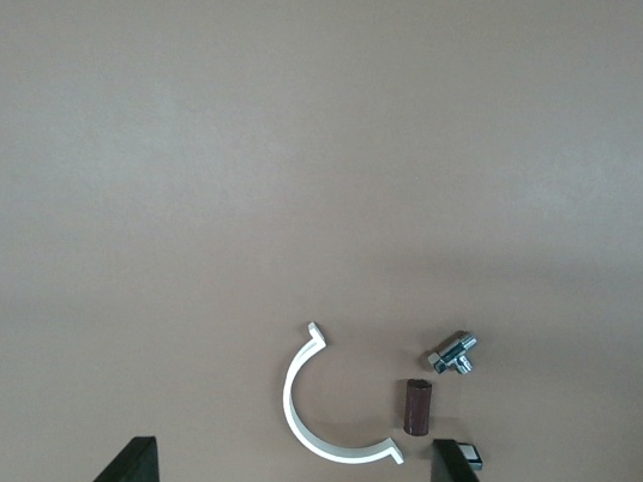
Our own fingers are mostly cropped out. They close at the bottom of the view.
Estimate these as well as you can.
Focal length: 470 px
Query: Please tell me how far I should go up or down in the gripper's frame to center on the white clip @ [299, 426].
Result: Down: 0.136m.
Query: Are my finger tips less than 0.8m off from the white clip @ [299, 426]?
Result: Yes.
